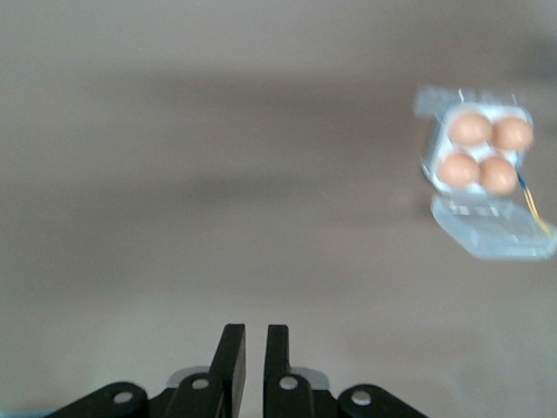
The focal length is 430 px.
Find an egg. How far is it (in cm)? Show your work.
Location: (499, 177)
Endpoints: (480, 174), (516, 174)
Apparent span = 516 - 480 = 36 px
Actual span ≈ 4.0 cm
Distance = focal length × actual span / apparent span = 430 × 4.0 / 36 = 47.8 cm
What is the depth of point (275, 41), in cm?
41.9
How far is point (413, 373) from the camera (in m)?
0.666
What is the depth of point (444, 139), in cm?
46.9
